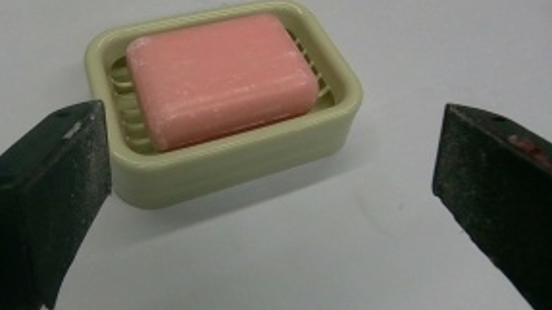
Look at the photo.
how long is the soap seen at x=224, y=77 actually, not in the image
(Unit: m)
approx. 0.075 m
Let me check the distance from the soap seen at x=224, y=77 to the dish seen at x=227, y=162. (Unit: m)
approx. 0.036 m
